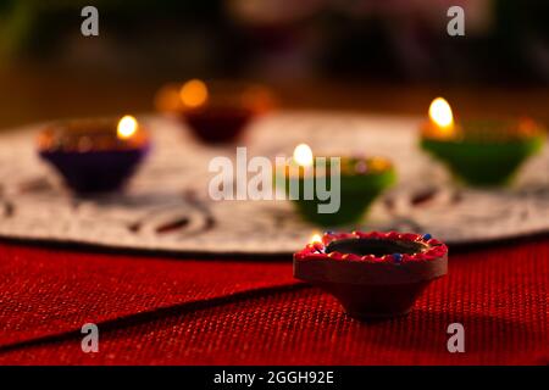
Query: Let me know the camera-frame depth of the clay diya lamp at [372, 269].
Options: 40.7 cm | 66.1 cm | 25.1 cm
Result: 66.1 cm
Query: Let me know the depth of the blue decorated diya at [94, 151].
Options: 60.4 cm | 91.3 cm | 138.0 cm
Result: 91.3 cm
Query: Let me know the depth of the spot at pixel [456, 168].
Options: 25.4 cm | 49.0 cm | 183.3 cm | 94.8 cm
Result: 94.8 cm
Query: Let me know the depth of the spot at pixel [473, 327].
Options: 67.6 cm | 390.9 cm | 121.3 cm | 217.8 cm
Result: 67.6 cm
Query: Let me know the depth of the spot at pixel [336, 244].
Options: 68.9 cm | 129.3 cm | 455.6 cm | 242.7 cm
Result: 68.9 cm
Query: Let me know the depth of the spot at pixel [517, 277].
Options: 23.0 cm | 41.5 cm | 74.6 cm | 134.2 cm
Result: 74.6 cm
